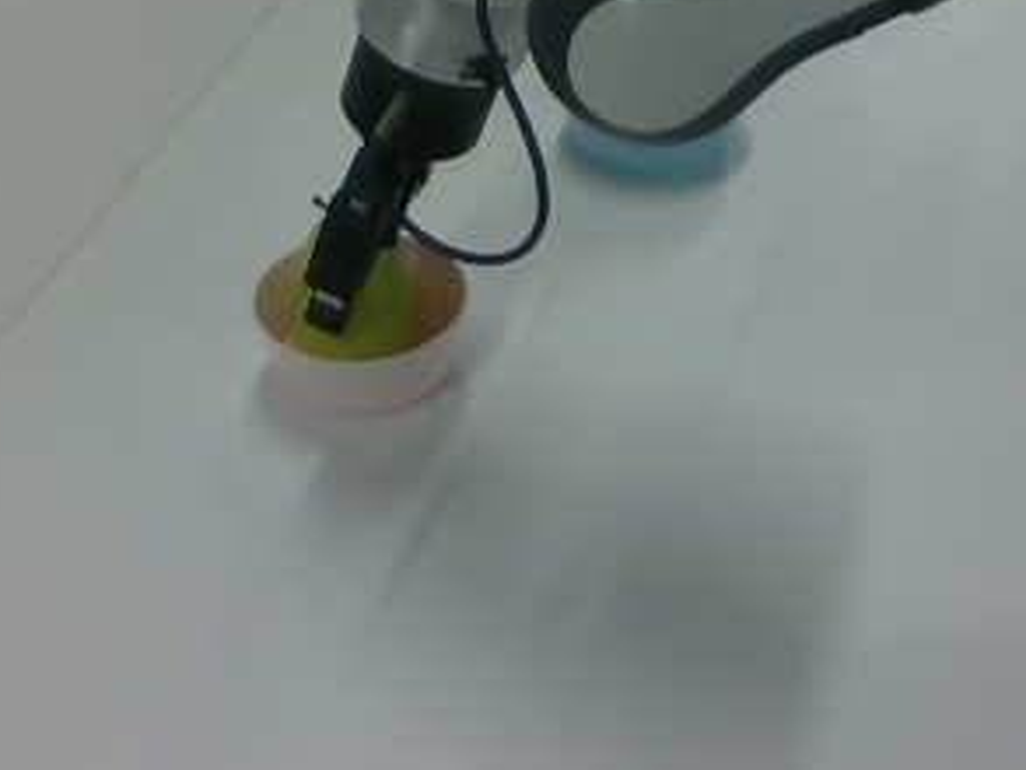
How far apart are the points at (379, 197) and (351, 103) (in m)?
0.050
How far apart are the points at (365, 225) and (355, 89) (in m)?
0.067
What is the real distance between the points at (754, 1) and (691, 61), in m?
0.035
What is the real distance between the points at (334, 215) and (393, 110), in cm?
5.9
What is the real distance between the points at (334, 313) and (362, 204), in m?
0.081
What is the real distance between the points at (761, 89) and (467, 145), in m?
0.204
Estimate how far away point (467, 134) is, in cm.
104.3
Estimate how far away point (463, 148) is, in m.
1.051
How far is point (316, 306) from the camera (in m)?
1.095
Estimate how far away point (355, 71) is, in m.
1.038
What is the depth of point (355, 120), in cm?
104.5
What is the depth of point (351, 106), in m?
1.045
